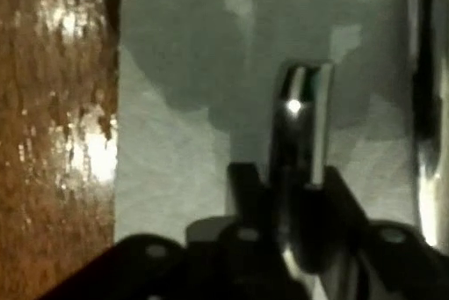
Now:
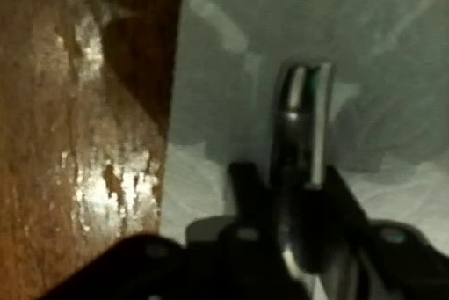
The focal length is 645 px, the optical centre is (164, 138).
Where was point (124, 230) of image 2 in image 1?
[72, 162]
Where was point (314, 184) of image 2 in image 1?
on the gripper
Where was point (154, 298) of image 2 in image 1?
on the gripper
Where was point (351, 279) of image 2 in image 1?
on the gripper
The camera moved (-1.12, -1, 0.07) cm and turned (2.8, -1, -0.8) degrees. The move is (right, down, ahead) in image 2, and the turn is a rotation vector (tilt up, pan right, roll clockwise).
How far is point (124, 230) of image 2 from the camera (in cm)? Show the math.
Match in image 1: (72, 162)
Lens distortion: small
Corrected for the turn = (72, 162) rotated by (-2.8, 1, 0.8) degrees = (83, 192)
Disparity in x = 83 − 124 = -41 px
Pixels from centre = 83 − 164 = -81 px
Depth = (focal length × move right − pixels from centre × move ahead) / disparity = (645 × (-1.12) − (-81) × 0.07) / (-41) = (-722.4 − (-5.67)) / (-41) = -716.73 / (-41) = 17.5 cm
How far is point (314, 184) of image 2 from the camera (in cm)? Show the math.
Match in image 1: it moves with the camera, so can't triangulate
Estimated depth ≈ 15.9 cm
